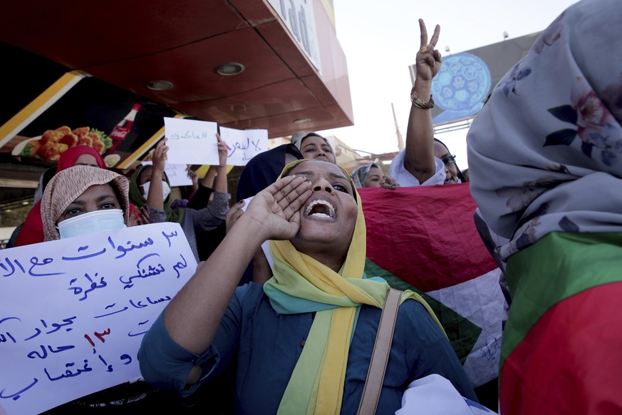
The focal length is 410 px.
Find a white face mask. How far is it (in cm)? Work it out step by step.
Position in the image: (92, 223)
Edge pixels: (58, 229), (122, 217)
Apparent size = sqrt((122 - 58)^2 + (229 - 217)^2) = 65 px
Real size ≈ 14.0 cm
Depth = focal length * real size / apparent size = 410 * 14.0 / 65 = 88.3 cm
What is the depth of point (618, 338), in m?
0.390
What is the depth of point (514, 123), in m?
0.514
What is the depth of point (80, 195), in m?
0.915
